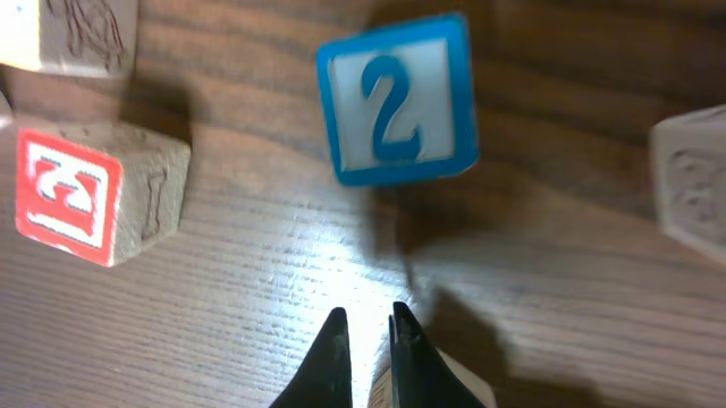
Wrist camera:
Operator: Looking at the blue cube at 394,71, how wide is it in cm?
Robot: 2.9
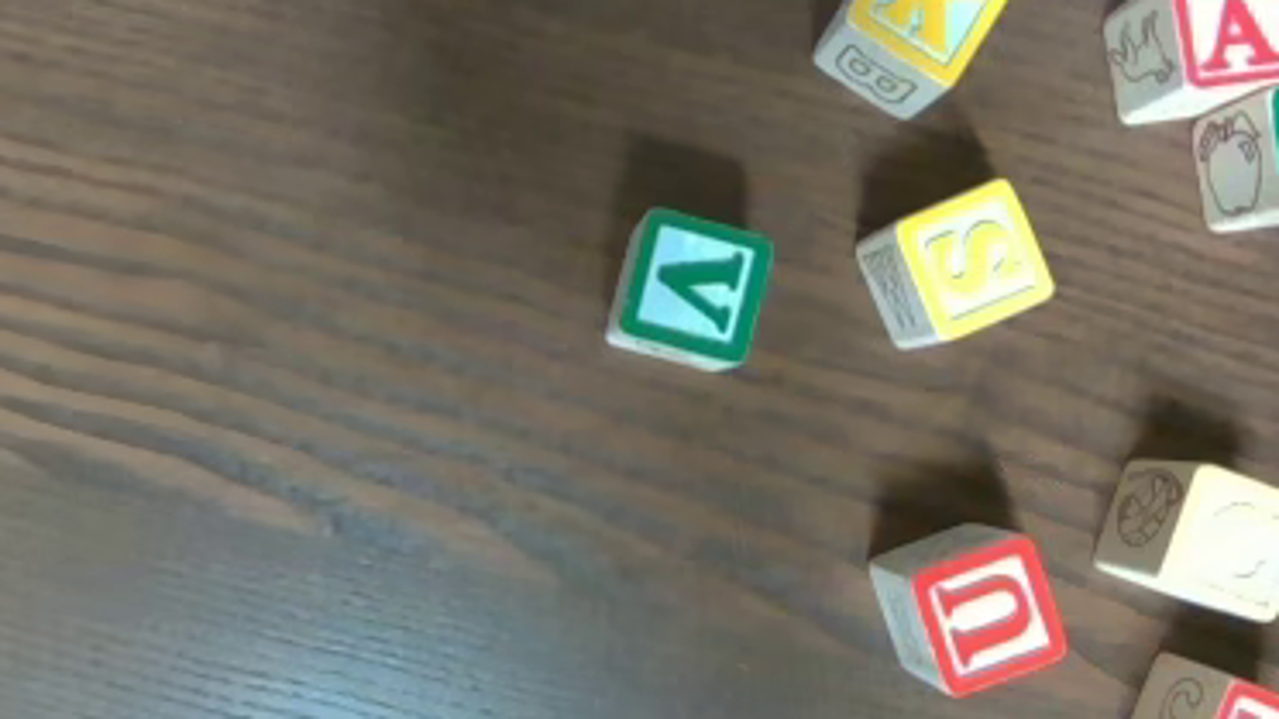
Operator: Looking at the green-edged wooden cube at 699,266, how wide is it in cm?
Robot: 3.2
